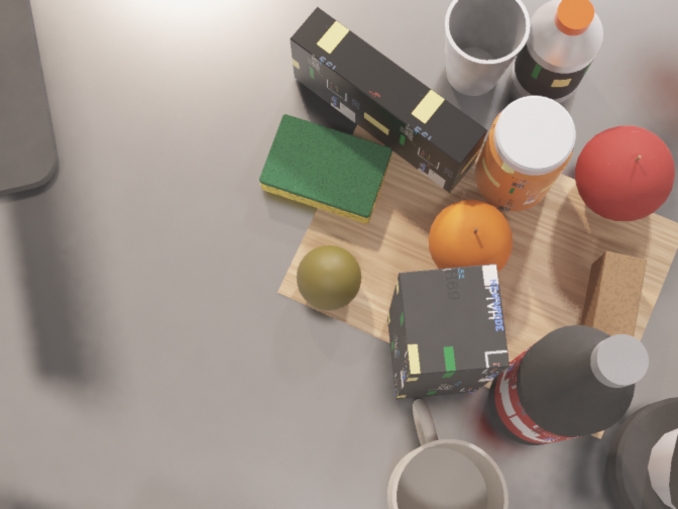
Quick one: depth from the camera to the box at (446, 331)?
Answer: 28.7 in.
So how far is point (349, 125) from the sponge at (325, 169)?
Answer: 2.5 in.
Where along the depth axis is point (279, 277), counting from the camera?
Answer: 37.1 in.
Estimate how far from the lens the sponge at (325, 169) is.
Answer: 36.7 in.
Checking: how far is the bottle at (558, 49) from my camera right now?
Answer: 34.6 in.
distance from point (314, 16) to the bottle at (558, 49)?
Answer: 8.2 in.
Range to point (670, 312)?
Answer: 36.8 in.
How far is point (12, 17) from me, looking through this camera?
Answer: 38.9 in.
